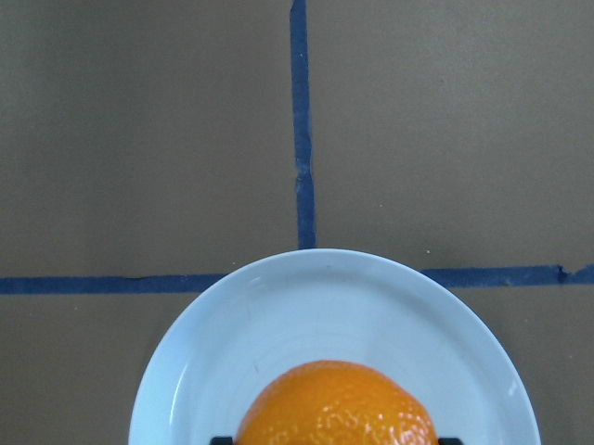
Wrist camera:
<question>Of the surface at (326, 387) and the surface at (243, 302), which has the smaller depth?</question>
<answer>the surface at (326, 387)</answer>
<question>In this photo, does the surface at (433, 57) lie less than 21 in from the point the shot was taken from? Return a boolean.</question>
<answer>true</answer>
<question>Does the surface at (219, 419) sit beyond the 3.8 in mark from the camera? Return a boolean.</question>
<answer>true</answer>
<question>Please report the distance between the lens and the surface at (495, 82).</question>
<answer>9 in</answer>
